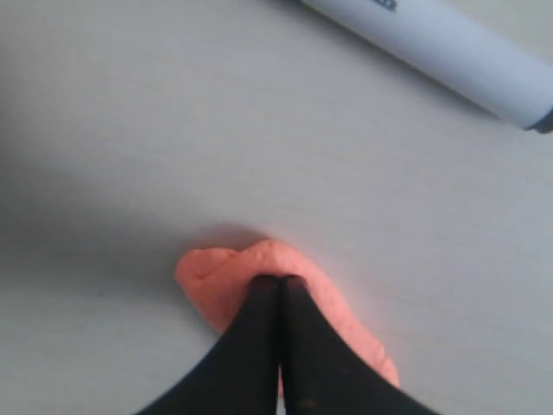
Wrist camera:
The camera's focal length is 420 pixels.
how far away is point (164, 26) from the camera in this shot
That's 0.112 m.
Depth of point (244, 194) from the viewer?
I'd estimate 0.123 m.
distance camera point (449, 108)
Approximately 0.113 m.
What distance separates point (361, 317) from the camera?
The camera is 0.131 m from point (361, 317).
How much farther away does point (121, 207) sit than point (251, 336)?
Estimated 0.041 m.
